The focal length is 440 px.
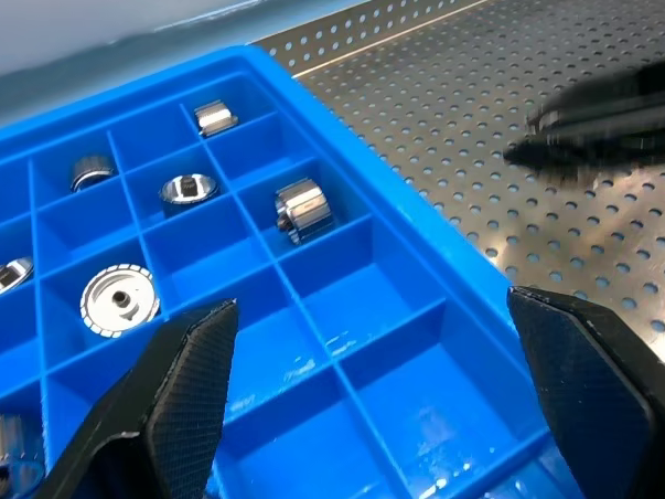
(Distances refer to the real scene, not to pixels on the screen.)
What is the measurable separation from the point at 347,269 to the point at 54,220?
16.7 centimetres

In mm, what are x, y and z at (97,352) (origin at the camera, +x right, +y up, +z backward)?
(-98, -43, -179)

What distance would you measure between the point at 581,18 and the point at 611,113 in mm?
325

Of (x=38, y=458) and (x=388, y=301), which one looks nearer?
(x=38, y=458)

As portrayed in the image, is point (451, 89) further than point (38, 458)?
Yes

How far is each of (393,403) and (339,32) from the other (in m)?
0.355

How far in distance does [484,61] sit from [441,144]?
12.4 cm

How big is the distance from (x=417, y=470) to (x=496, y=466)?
0.044m

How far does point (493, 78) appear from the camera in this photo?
0.362 meters

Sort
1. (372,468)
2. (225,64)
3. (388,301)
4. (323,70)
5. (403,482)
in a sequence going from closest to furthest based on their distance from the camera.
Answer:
(403,482) → (372,468) → (388,301) → (225,64) → (323,70)

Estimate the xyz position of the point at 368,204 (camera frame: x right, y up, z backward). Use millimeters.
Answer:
(17, 21, -208)

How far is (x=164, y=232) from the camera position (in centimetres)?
22.8

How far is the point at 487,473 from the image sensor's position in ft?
0.444

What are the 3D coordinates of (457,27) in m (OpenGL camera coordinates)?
(0.126, 0.225, -0.435)

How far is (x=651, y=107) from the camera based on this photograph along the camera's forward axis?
0.520 feet

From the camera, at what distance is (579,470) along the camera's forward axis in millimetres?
77

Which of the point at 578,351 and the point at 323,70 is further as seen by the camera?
the point at 323,70

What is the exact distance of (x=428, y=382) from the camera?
0.628 ft

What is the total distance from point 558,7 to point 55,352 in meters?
0.516

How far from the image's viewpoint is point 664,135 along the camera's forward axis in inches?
6.19

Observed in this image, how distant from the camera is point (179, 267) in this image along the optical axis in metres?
0.246

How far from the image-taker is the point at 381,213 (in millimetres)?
201

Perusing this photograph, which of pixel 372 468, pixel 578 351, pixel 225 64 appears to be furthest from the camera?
pixel 225 64
